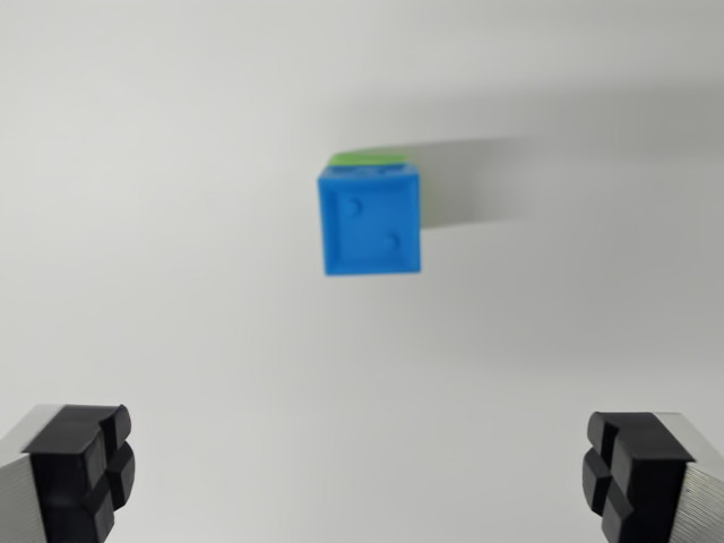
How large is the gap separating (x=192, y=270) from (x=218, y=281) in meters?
0.020

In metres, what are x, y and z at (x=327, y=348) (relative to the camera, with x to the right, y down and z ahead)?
(-0.033, 0.058, 0.436)

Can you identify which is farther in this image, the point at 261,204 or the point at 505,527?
the point at 505,527

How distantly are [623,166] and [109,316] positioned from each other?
1.264 ft

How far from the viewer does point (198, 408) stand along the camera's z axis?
1.482ft

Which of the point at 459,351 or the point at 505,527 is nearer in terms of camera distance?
the point at 459,351

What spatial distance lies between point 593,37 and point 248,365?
0.333m

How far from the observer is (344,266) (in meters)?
0.310

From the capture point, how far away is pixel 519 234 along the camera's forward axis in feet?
1.343

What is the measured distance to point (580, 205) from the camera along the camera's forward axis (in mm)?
403

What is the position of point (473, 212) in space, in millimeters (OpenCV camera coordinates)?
(73, -43, 405)

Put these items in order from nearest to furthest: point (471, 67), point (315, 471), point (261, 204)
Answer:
point (471, 67)
point (261, 204)
point (315, 471)

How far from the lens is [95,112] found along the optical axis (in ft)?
1.277

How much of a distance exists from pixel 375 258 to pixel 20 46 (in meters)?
0.280

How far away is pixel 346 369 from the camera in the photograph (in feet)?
1.448

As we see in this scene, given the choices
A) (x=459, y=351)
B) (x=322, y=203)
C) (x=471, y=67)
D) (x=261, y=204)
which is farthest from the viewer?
(x=459, y=351)

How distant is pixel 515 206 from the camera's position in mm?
404

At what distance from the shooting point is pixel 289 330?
1.419 feet

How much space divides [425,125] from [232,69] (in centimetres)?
13.3

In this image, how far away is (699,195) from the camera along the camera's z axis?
1.313ft

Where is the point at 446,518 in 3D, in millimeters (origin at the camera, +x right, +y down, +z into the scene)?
(63, 204, 478)

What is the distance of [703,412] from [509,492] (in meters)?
0.163
